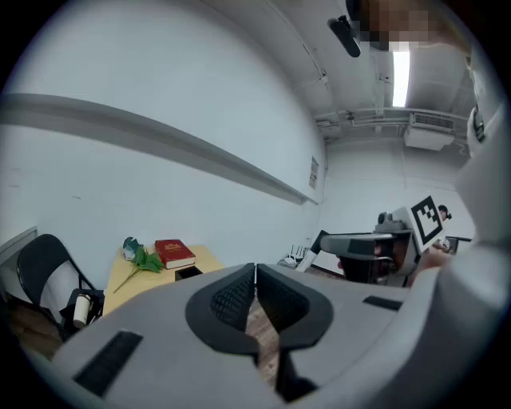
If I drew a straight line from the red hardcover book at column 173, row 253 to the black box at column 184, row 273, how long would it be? Close to 0.268 m.
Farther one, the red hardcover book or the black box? the red hardcover book
